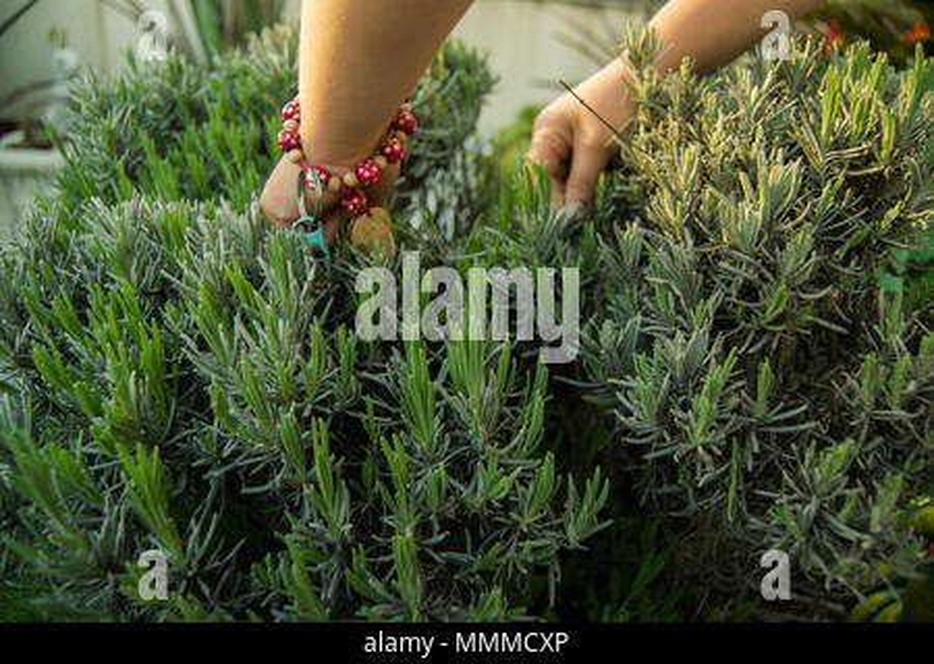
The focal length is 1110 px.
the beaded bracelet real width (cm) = 6.7
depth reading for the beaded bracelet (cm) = 51.9
